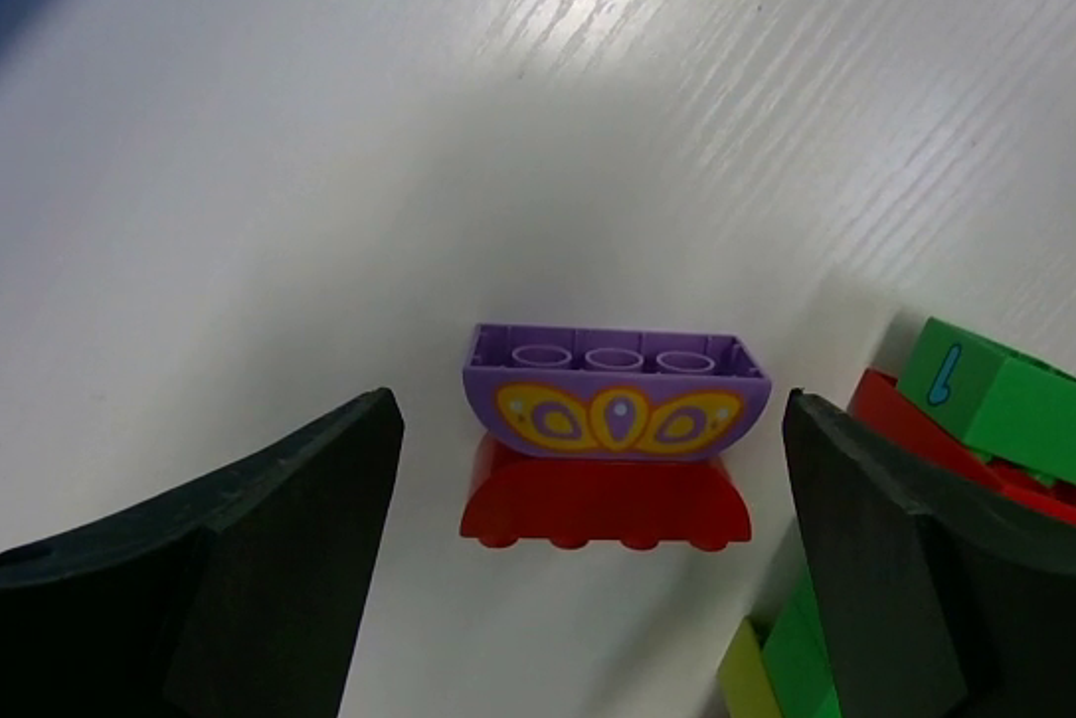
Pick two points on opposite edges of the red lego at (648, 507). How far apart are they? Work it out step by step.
Real size ≈ 6.0 cm
Edges: (471, 489), (748, 518)
Size in pixels = √((748 − 471)² + (518 − 489)²) = 279 px
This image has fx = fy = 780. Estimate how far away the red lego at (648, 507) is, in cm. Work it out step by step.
Depth = focal length × real size / size in pixels = 780 × 6.0 / 279 = 16.8 cm
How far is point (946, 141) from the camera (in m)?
0.181
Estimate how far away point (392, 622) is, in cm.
20.1
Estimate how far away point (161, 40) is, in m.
0.160
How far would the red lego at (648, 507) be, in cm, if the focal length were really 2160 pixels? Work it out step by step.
Depth = focal length × real size / size in pixels = 2160 × 6.0 / 279 = 46.5 cm
